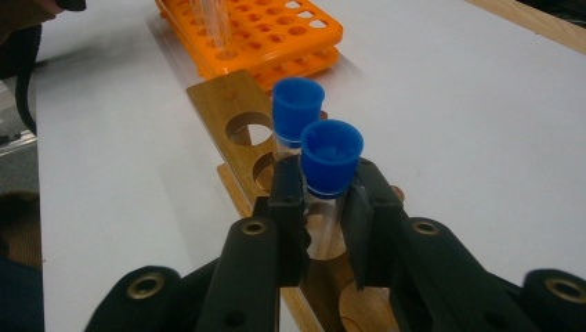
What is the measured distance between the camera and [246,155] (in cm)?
12.9

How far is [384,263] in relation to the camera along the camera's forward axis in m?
0.075

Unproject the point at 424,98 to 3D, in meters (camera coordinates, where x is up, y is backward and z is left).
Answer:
(0.061, -0.273, -0.121)

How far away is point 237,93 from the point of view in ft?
0.507

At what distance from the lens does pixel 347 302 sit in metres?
0.087

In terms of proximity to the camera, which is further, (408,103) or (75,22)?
(75,22)

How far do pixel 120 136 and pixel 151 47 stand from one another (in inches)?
5.40

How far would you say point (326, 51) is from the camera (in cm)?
28.4

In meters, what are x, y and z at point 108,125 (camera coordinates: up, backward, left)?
(0.036, -0.267, 0.164)

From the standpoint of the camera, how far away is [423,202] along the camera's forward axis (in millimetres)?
208

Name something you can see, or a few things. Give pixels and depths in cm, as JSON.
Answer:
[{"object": "blue cap", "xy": [331, 157], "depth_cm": 7.4}, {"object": "wooden rack", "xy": [228, 104], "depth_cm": 15.0}]

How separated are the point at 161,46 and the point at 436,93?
0.299m

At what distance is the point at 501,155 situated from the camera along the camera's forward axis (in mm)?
230

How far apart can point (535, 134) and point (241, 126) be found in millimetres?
241

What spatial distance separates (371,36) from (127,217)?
30.4cm

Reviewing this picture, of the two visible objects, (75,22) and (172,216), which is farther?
(75,22)

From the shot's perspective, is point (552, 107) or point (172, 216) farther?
point (552, 107)

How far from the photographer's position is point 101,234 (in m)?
0.203
